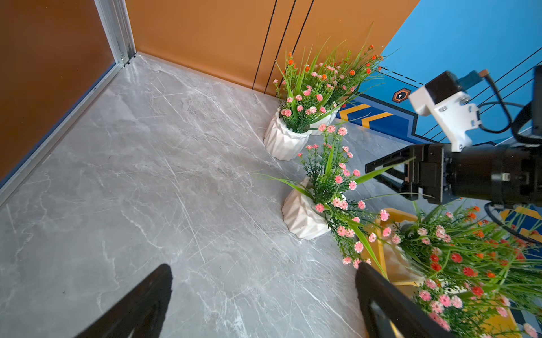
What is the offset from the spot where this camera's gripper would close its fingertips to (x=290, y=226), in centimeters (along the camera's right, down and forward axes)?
(4.5, 5.2, 24.7)

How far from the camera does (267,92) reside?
22.50 inches

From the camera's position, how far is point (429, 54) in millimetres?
461

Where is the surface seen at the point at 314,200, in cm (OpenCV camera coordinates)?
(6.9, 4.6, 26.8)

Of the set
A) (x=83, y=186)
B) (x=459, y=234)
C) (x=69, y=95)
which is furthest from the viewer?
(x=69, y=95)

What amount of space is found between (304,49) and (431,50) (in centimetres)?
30.3

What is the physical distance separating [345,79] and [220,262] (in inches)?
15.98

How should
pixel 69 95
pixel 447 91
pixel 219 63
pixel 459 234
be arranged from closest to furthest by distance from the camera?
1. pixel 447 91
2. pixel 459 234
3. pixel 69 95
4. pixel 219 63

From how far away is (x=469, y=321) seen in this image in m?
0.207

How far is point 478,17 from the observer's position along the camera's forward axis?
0.399 meters

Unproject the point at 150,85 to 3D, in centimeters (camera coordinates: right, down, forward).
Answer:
(-26.0, -17.2, 43.1)

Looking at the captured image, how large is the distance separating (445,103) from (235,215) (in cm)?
33.0

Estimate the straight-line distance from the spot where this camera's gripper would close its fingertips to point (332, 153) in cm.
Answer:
19.4

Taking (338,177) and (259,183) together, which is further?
(259,183)

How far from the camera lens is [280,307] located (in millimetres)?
286

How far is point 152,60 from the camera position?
47.3 centimetres

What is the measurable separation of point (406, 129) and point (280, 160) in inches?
19.75

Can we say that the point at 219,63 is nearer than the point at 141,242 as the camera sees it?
No

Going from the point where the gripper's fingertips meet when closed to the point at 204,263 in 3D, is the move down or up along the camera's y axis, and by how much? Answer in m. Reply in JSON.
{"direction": "down", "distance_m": 0.088}

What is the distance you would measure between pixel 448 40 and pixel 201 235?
65.6 centimetres

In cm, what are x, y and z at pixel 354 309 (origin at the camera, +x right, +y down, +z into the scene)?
(14.9, 22.5, 31.6)

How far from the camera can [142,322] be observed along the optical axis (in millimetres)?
73

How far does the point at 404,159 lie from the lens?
252mm

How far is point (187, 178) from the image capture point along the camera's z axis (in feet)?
1.134

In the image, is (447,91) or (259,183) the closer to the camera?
(447,91)

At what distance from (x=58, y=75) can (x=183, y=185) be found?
29.2cm

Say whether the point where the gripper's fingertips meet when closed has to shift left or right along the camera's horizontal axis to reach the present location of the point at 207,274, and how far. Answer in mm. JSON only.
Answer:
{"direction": "left", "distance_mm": 86}
